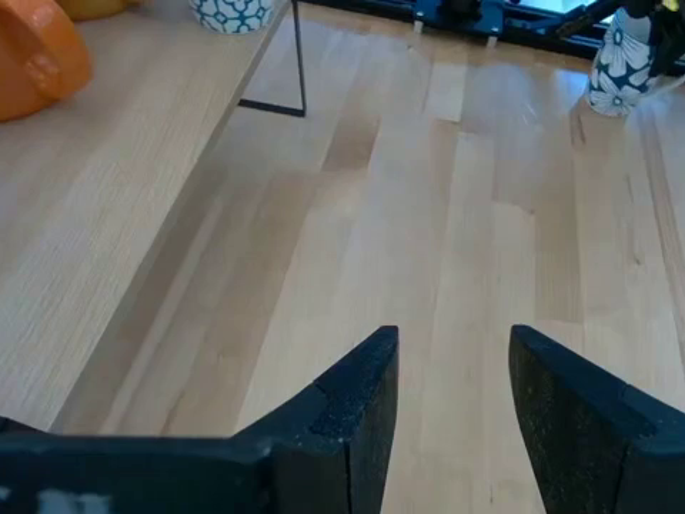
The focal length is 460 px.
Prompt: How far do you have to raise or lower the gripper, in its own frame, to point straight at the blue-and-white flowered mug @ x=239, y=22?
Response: up: 11.0 centimetres

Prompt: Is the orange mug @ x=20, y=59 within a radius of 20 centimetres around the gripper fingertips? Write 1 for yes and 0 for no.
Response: 0

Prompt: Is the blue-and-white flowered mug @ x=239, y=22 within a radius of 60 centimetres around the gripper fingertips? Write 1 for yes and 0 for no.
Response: 1

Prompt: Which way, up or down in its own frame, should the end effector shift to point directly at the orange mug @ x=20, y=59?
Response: up

